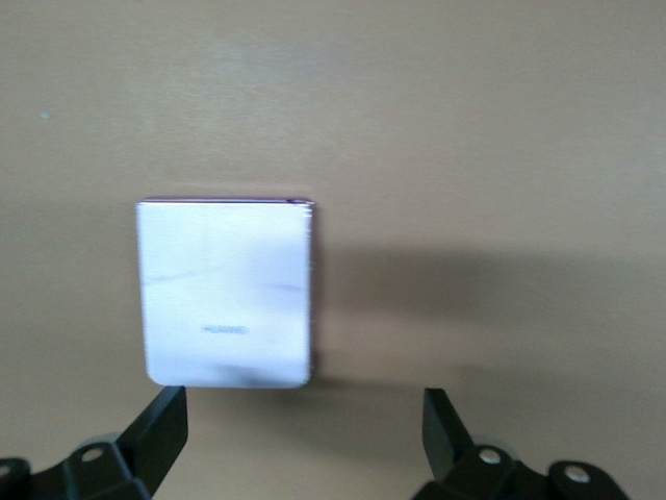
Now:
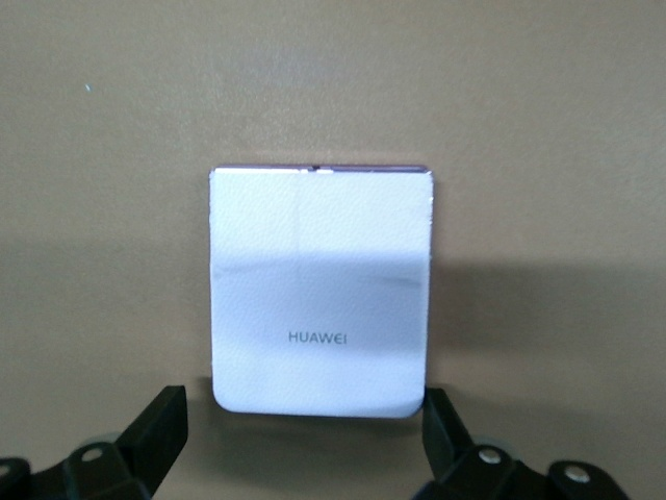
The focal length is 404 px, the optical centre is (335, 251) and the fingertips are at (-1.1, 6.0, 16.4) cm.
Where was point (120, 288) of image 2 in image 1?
[71, 279]
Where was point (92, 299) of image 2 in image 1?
[47, 286]
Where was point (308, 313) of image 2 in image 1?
[217, 312]
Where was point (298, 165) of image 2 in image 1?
[206, 197]
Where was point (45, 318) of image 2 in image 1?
[7, 299]
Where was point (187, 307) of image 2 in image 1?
[126, 297]
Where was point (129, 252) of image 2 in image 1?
[79, 252]
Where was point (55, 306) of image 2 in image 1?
[16, 290]
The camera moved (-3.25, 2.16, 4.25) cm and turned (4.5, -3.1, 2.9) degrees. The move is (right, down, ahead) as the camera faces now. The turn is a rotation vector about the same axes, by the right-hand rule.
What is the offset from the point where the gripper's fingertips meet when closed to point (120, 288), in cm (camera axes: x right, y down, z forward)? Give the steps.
In image 1: (71, 279)
Lens distortion: small
With the camera's turn undone = (71, 279) rotated by (-4.5, 3.1, -2.9) degrees = (101, 322)
Shift in y = 322 - 288 = 34 px
Pixels from centre = 322 - 251 = 71 px
Depth = (focal length · move down - pixels from centre · move ahead) / shift = (404 · 2.16 - 71 · 4.25) / 34 = (872.64 - 301.75) / 34 = 570.89 / 34 = 16.8 cm
Right of the camera = (x - centre x) · depth / focal length = (120 - 335) · 16.8 / 404 = -8.9 cm
Down from the camera = (y - centre y) · depth / focal length = (288 - 251) · 16.8 / 404 = 1.5 cm
Offset = (right, down, depth) - fingertips = (-8.9, 1.5, 16.8) - (-1.1, 6.0, 16.4) = (-7.8, -4.5, 0.4) cm
If I closed now, would that point be between the fingertips? no
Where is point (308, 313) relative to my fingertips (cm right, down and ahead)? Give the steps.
In image 1: (217, 312)
Lens distortion: small
With the camera's turn undone = (217, 312) rotated by (-4.5, 3.1, -2.9) degrees = (243, 349)
Shift in x = 243 - 308 = -65 px
Pixels from centre = 243 - 335 = -92 px
Depth = (focal length · move right - pixels from centre · move ahead) / shift = (404 · (-3.25) - (-92) · 4.25) / (-65) = (-1313 - (-391)) / (-65) = -922 / (-65) = 14.2 cm
Right of the camera = (x - centre x) · depth / focal length = (308 - 335) · 14.2 / 404 = -0.9 cm
Down from the camera = (y - centre y) · depth / focal length = (313 - 251) · 14.2 / 404 = 2.2 cm
Offset = (right, down, depth) - fingertips = (-0.9, 2.2, 14.2) - (-1.1, 6.0, 16.4) = (0.2, -3.8, -2.2) cm
If I closed now, would that point be between the fingertips? no
